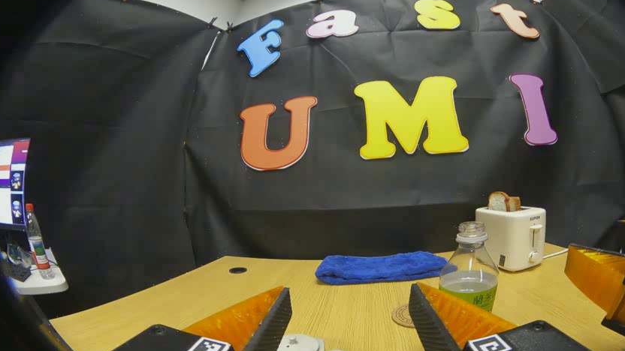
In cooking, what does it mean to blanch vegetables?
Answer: Boil briefly, then cool quickly.
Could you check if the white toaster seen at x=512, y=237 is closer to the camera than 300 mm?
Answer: no
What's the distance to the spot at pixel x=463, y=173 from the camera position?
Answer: approximately 588 mm
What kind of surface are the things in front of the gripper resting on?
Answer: They are resting on a light wood-coloured table.
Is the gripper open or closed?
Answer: It is open.
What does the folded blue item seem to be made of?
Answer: It seems to be made of soft cloth, like a towel.
